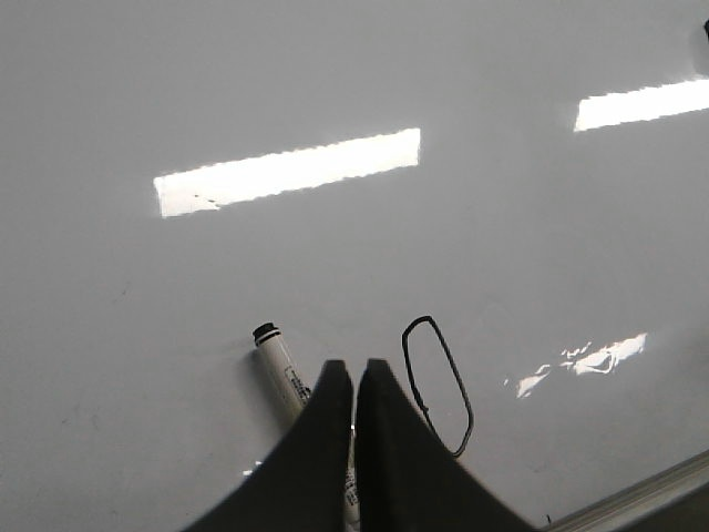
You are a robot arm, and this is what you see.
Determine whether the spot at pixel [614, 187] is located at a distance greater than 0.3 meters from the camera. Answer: Yes.
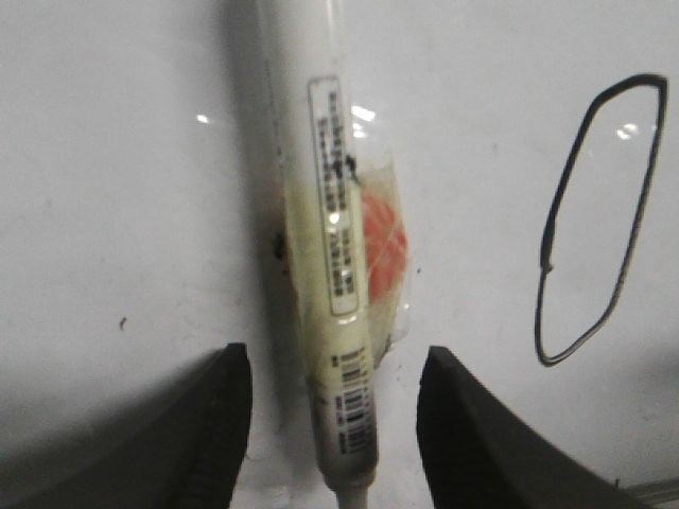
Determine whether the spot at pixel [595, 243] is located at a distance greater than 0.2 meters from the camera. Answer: No.
